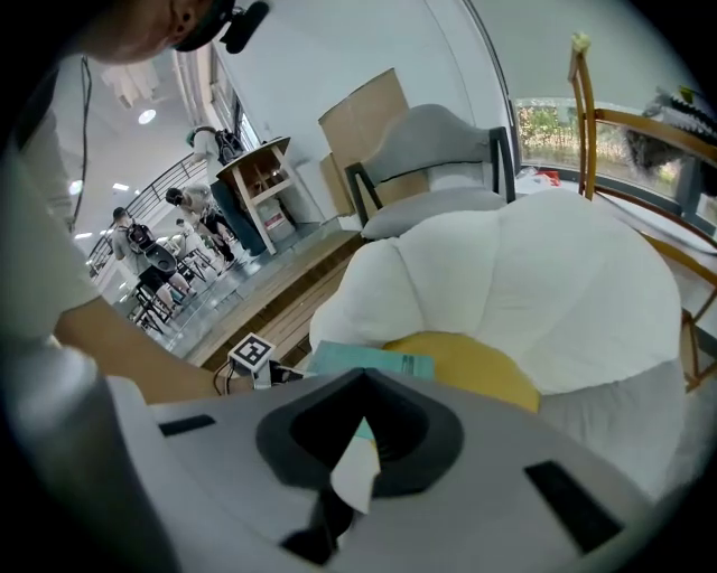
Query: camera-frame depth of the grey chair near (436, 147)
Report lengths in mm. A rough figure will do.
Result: 541 mm.
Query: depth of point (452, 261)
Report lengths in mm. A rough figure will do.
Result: 359 mm.
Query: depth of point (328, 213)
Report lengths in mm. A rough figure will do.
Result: 1364 mm.
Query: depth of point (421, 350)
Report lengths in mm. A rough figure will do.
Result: 416 mm.
